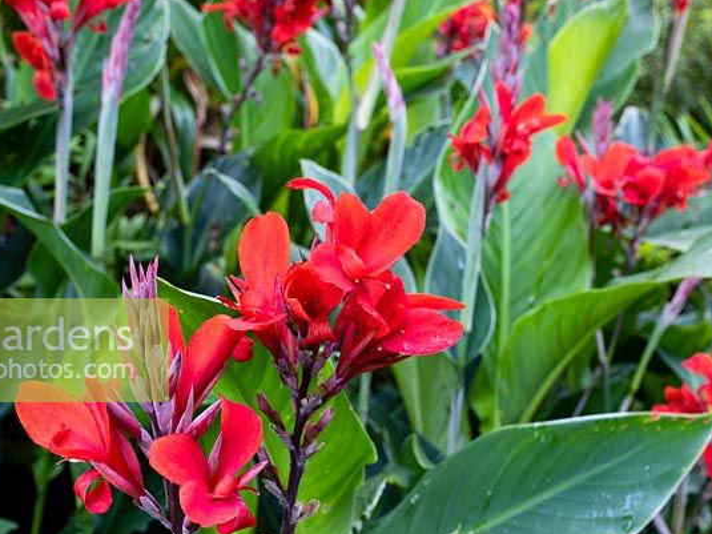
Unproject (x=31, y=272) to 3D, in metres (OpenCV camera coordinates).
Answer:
(-0.38, 0.01, 1.09)

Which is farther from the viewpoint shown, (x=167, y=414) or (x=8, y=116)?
(x=8, y=116)

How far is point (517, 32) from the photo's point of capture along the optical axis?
0.98 meters

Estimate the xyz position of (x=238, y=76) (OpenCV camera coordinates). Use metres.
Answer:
(-0.18, -0.29, 1.41)

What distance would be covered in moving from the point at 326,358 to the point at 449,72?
0.99 meters

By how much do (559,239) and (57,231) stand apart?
1.88 ft

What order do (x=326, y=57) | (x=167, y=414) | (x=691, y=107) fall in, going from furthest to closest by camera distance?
(x=691, y=107) > (x=326, y=57) > (x=167, y=414)

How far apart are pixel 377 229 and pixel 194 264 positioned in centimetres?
74

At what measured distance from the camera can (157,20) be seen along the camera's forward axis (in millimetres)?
1298

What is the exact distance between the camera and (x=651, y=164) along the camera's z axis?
101 cm

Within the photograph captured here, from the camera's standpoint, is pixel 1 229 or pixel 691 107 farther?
pixel 691 107

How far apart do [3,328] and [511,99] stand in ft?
2.12

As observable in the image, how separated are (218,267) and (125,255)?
13 cm

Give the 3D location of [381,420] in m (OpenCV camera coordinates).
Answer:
(0.03, 0.19, 1.13)

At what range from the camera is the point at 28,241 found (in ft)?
4.13

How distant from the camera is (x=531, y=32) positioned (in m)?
1.45

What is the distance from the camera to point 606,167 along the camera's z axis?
0.99 m

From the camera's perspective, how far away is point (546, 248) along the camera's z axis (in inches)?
44.2

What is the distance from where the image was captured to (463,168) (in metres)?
1.12

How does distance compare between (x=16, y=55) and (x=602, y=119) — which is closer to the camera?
(x=602, y=119)

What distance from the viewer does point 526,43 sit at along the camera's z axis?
1.34 metres

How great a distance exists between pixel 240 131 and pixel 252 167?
10.1 inches

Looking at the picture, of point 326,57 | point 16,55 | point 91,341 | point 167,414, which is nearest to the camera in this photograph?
point 167,414
